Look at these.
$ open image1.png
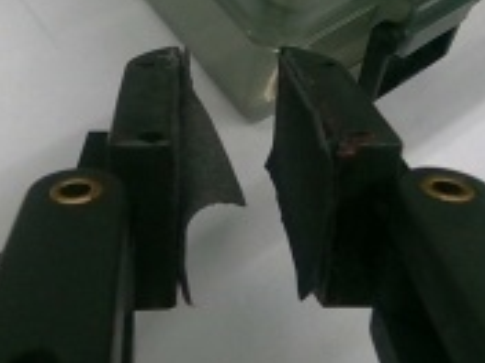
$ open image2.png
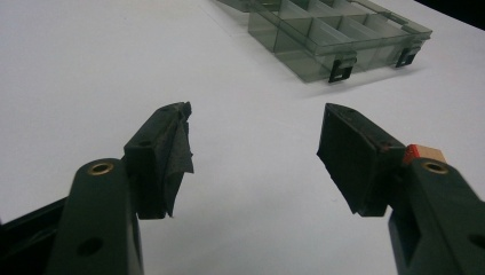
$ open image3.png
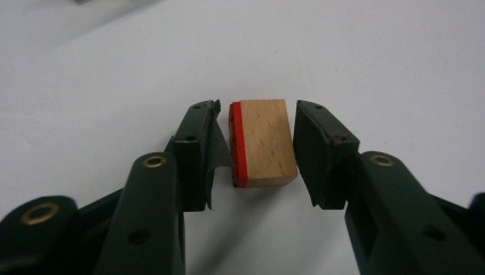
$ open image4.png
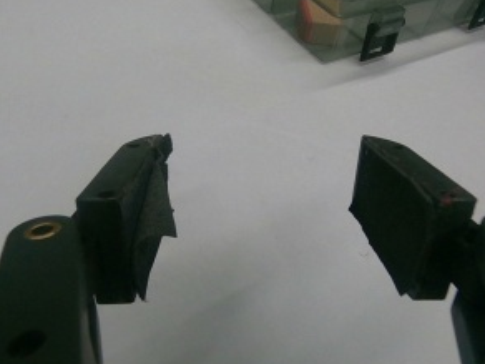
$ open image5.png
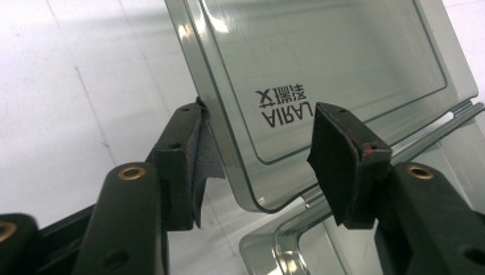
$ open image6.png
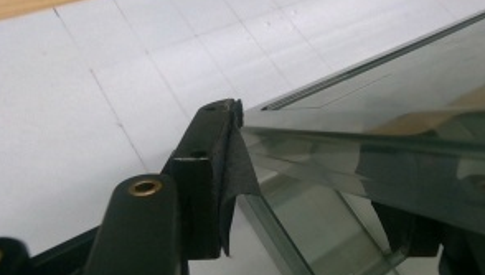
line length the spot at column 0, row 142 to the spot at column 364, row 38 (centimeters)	21.0
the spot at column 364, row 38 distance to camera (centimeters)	23.4
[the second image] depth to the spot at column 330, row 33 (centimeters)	26.8
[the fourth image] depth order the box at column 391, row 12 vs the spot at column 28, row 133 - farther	box at column 391, row 12
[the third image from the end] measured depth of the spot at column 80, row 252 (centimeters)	6.8
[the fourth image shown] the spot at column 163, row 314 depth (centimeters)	12.8
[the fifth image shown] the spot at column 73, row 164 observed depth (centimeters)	11.4
